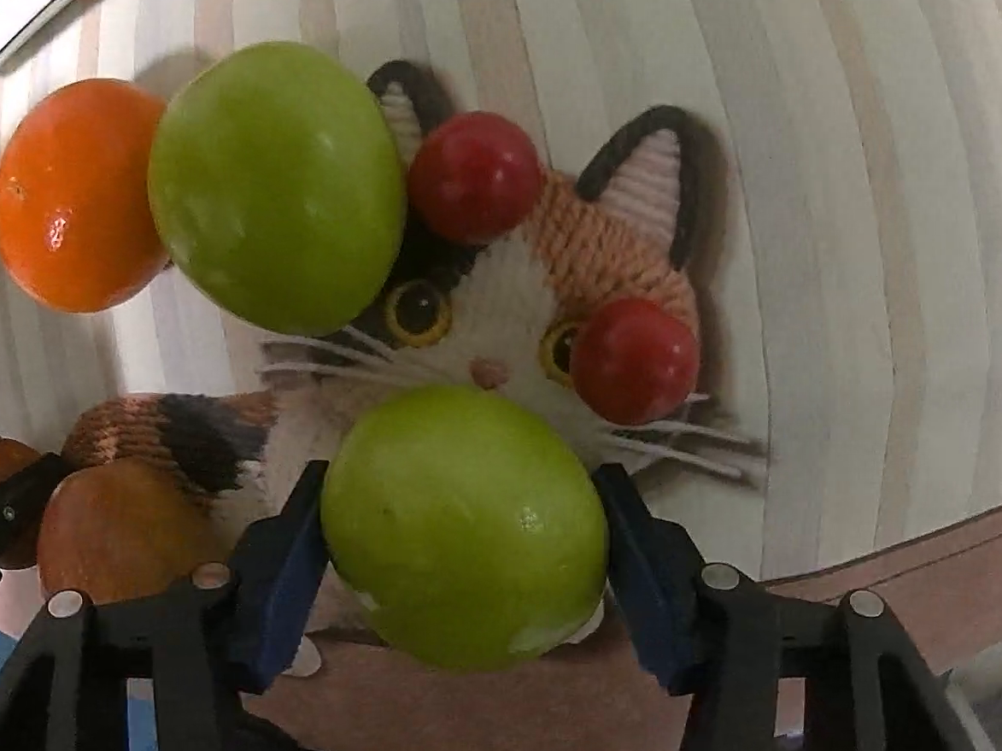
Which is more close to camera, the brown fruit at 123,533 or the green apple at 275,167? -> green apple
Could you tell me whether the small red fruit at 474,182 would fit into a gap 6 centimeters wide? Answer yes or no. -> Yes.
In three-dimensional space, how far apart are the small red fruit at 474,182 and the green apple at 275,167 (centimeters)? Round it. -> 4
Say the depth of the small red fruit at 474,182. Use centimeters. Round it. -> 10
